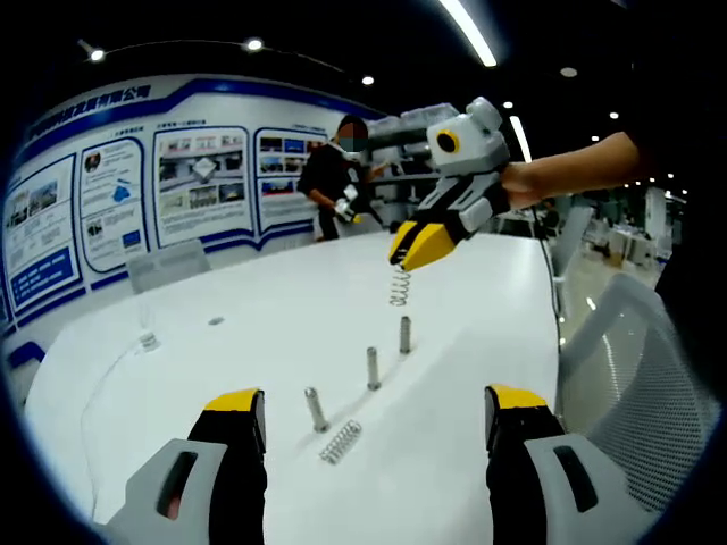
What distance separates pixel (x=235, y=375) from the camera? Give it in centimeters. I'd estimate 29.2 centimeters.
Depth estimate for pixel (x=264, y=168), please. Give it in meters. Looks like 2.064 meters.
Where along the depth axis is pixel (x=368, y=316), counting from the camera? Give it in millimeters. It's about 468 millimeters away.
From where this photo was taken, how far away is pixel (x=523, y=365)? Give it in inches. Maybe 11.0 inches.
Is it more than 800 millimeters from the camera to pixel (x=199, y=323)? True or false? false
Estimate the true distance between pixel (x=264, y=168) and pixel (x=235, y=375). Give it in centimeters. Close to 232.7 centimeters.
